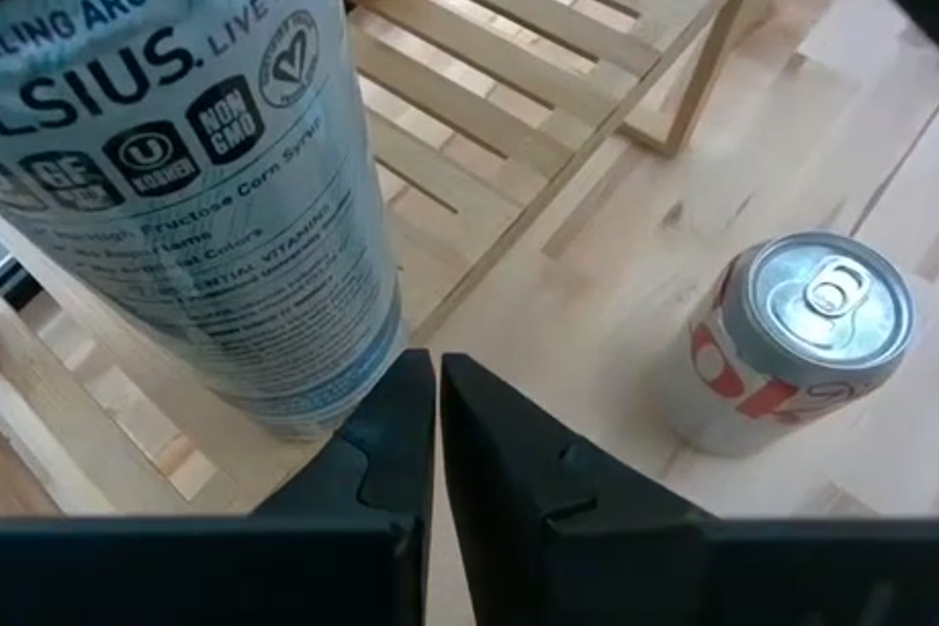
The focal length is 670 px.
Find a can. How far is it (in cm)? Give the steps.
Pixel: (794, 338)
Edge pixels: (738, 256), (820, 416)
Size in pixels = sqrt((820 - 738)**2 + (416 - 256)**2) = 180 px
Real size ~ 6.5 cm
Depth = focal length * real size / size in pixels = 670 * 6.5 / 180 = 24.2 cm
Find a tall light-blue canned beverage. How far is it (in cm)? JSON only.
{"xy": [86, 33], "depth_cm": 5.5}
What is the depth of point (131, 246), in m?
0.081
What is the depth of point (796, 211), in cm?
37.9
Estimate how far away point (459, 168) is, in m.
0.221
